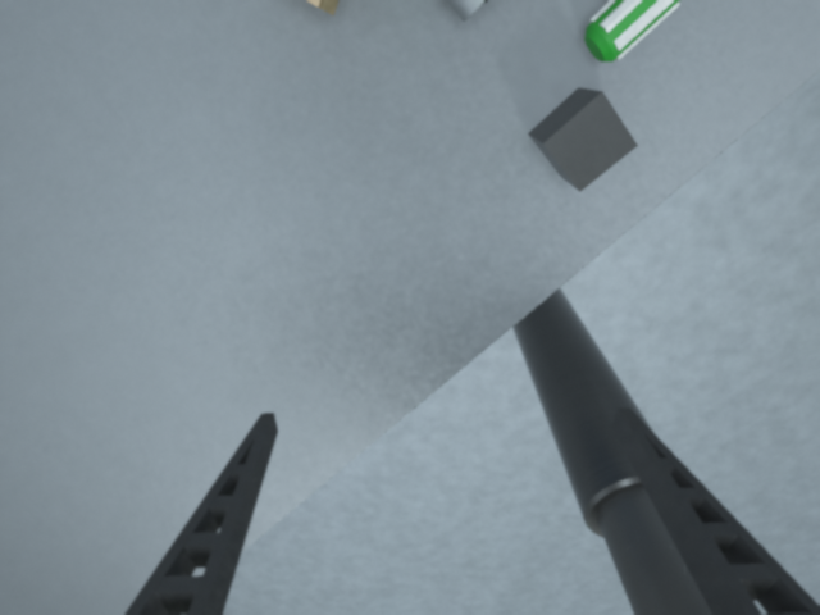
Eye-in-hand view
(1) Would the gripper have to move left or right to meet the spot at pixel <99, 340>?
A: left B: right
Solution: A
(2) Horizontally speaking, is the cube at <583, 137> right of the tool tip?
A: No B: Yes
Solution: B
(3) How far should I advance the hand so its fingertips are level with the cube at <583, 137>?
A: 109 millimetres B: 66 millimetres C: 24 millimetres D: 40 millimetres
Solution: A
